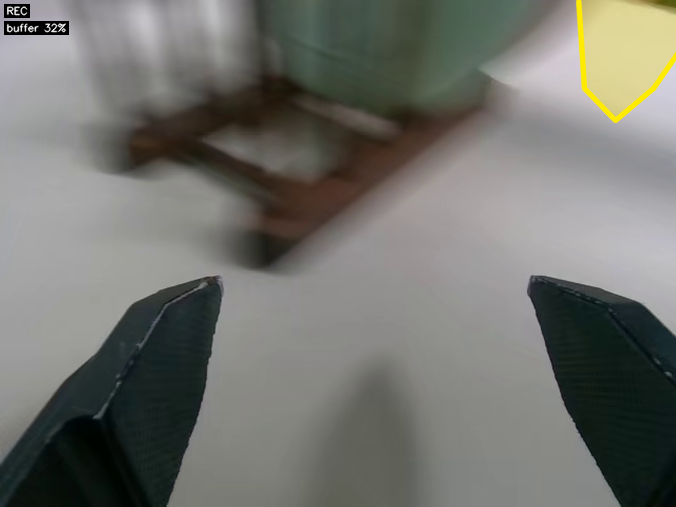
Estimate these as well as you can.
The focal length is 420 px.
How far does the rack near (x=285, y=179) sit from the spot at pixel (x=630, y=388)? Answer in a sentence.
I'd say 14.6cm.

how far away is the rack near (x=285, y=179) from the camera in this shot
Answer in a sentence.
I'd estimate 18.2cm.

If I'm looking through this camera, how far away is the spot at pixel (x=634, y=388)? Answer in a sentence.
The camera is 6.6cm from the spot at pixel (x=634, y=388).

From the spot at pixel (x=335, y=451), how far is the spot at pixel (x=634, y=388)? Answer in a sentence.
That's roughly 7.4cm.

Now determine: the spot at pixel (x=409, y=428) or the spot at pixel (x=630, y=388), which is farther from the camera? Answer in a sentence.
It would be the spot at pixel (x=409, y=428).

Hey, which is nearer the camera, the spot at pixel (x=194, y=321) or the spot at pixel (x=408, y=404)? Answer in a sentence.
The nearer one is the spot at pixel (x=194, y=321).

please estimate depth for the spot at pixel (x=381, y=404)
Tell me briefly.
Close to 12.5cm.

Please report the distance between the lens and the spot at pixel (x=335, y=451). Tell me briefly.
11.2cm.

